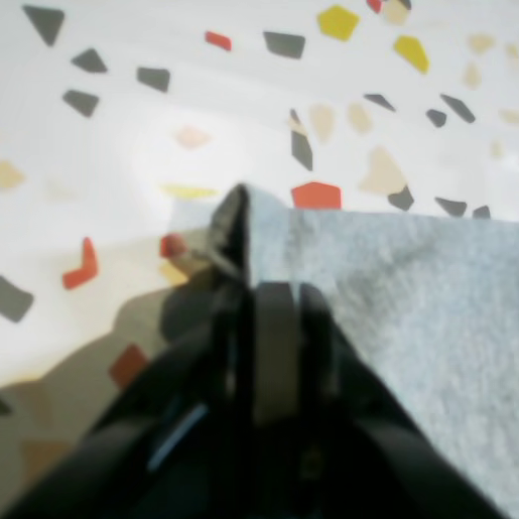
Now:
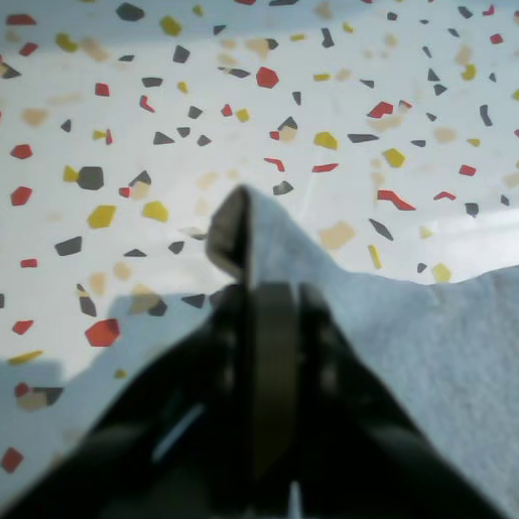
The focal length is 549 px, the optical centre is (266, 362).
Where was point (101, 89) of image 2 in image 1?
out of view
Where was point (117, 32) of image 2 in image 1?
out of view
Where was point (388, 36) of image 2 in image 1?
out of view
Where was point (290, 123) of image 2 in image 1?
out of view
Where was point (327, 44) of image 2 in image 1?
out of view
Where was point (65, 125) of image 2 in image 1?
out of view
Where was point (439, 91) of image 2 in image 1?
out of view
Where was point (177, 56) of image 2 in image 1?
out of view
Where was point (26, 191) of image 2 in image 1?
out of view
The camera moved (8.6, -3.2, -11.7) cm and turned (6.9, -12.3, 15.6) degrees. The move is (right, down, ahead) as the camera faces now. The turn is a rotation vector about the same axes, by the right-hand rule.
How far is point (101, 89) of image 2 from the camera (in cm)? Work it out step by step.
Match in image 1: out of view, so can't triangulate
Estimated depth ≈ 27.8 cm
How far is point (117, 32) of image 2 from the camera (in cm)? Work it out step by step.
Match in image 1: out of view, so can't triangulate
Estimated depth ≈ 29.3 cm
